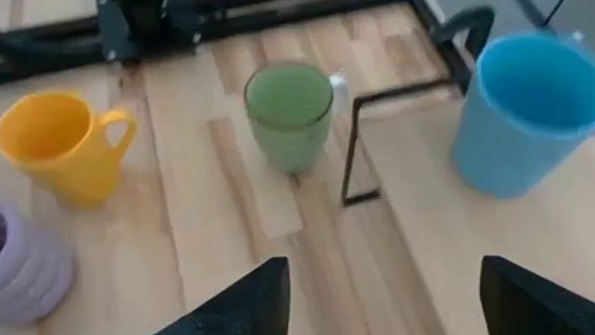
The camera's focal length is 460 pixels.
depth reading for point (321, 94): 48.1 cm
viewer distance to point (342, 33): 66.1 cm
point (6, 41) depth: 58.4 cm
point (37, 46) farther than point (567, 102) by: 29.7 cm
point (141, 134) distance from viewpoint: 57.9 cm
estimated depth of point (571, 234): 32.7 cm
